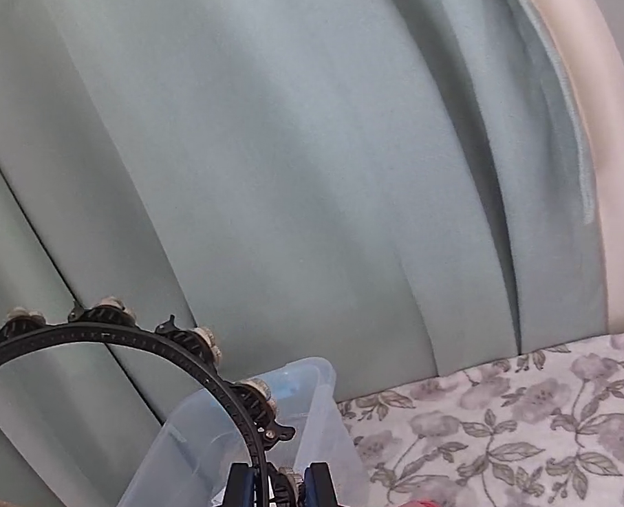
Next, the distance between the spot at pixel (504,435) and the spot at pixel (234,175).
A: 147 inches
B: 15 inches
C: 33 inches
D: 69 inches
-> B: 15 inches
which one is more distant the spot at pixel (182,28) or the spot at pixel (201,400)
A: the spot at pixel (201,400)
B: the spot at pixel (182,28)
-> A: the spot at pixel (201,400)
How far would I have to move to get from the spot at pixel (146,30) to the spot at pixel (395,217) in a straight line?
A: 19 inches
B: 12 inches
C: 29 inches
D: 45 inches
-> B: 12 inches
camera to the spot at pixel (504,435) distance pls
A: 11 inches
B: 23 inches
C: 33 inches
D: 16 inches
-> D: 16 inches
Given 6 inches, is the spot at pixel (143,102) nearer the camera than that?
A: Yes
B: No
-> B: No
Can you tell how far the spot at pixel (146,30) is from the camera?
A: 10 inches
B: 20 inches
C: 14 inches
D: 7 inches
-> C: 14 inches
